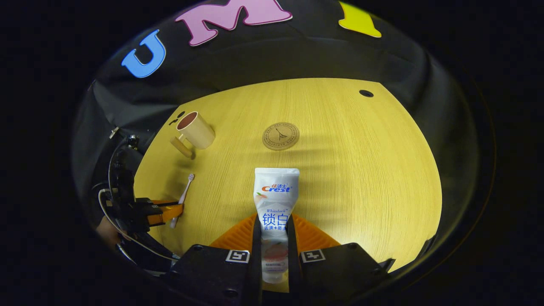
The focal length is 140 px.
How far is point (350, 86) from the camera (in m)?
0.405
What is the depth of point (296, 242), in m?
0.083
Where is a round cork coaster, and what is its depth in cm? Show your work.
Position in the image: (280, 135)
Edge pixels: (262, 136), (298, 136)
Span in the image = 298 - 262 = 36 px
Physical span ≈ 9.5 cm
Depth = focal length * physical span / span in the image = 140 * 9.5 / 36 = 36.9 cm
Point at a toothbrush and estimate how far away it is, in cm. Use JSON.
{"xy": [191, 175], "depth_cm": 33.2}
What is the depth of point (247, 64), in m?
0.422
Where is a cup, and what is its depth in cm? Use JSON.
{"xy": [193, 128], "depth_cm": 31.1}
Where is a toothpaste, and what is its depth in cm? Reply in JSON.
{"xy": [276, 179], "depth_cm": 14.3}
